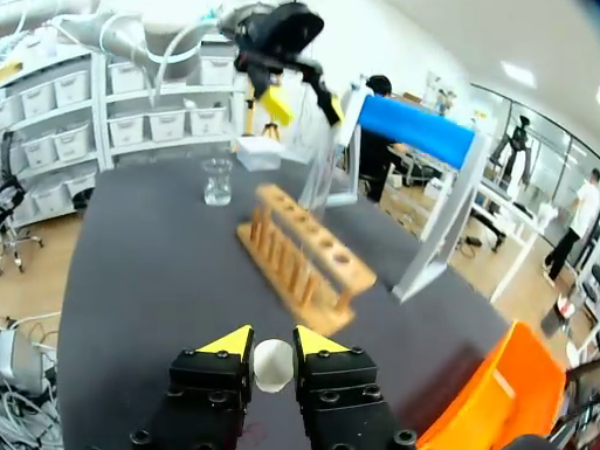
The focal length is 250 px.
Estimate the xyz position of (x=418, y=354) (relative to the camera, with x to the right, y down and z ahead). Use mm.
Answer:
(166, 172, 275)

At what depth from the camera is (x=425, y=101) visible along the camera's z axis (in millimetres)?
3538

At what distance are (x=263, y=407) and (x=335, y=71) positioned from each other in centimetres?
315.6

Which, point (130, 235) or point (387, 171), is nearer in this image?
point (130, 235)

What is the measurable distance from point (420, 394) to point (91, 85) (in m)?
2.19

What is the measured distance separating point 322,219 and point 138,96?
1690mm

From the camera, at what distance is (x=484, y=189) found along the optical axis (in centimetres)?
135.3

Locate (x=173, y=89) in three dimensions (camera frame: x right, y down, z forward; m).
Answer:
(-0.891, -1.017, 1.439)

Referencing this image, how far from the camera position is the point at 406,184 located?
3.15m

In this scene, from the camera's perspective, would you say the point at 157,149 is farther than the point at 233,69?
Yes

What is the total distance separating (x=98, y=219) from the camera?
1.276ft

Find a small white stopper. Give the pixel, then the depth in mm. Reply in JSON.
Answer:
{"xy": [273, 366], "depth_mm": 87}

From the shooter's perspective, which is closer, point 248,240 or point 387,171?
point 248,240

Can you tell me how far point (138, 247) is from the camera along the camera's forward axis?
353mm

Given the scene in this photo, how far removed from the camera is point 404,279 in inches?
13.80

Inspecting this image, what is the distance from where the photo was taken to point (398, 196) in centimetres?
250.5

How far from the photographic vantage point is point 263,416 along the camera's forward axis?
0.621 ft

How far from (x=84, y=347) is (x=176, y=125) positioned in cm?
177.0
